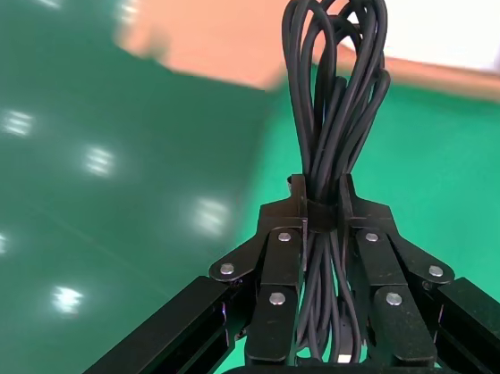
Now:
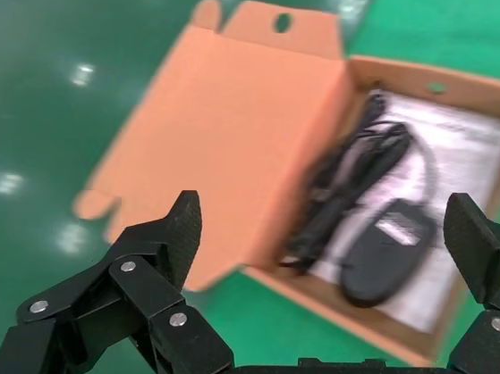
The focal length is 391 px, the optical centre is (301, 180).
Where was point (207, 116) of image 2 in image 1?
out of view
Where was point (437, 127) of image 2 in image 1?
out of view
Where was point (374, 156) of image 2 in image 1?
out of view
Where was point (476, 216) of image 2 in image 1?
on the gripper
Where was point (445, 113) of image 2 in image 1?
out of view
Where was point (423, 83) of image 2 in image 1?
out of view
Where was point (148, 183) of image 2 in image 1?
[183, 6]
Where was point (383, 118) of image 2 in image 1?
out of view
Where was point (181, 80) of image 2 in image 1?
out of view
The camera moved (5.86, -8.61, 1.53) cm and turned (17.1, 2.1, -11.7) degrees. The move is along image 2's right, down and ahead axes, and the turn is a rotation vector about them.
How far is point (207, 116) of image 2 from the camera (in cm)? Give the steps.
Same point in image 1: out of view, so can't triangulate
Depth: about 44.9 cm
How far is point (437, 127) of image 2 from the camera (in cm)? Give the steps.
Same point in image 1: out of view, so can't triangulate
Depth: about 38.8 cm
